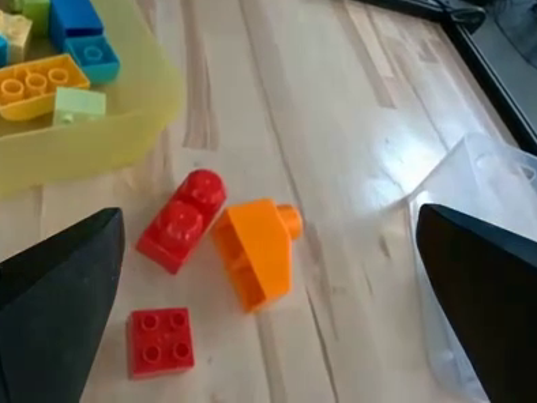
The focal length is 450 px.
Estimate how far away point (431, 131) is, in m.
0.492
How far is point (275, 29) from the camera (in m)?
0.494
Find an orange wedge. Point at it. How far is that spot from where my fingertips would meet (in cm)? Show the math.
Where the fingertips would meet: at (284, 231), depth ≈ 10.9 cm
Orange wedge: at (256, 247), depth ≈ 28.1 cm
Ahead = object depth - fingertip depth = 28.1 - 10.9 = 17.2 cm
Right of the fingertips ≈ -0.1 cm
Down from the fingertips ≈ 3.9 cm
Total distance = sqrt(ahead^2 + right^2 + down^2) = sqrt(17.2^2 + (-0.1)^2 + 3.9^2) = 17.6 cm
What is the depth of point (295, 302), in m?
0.303
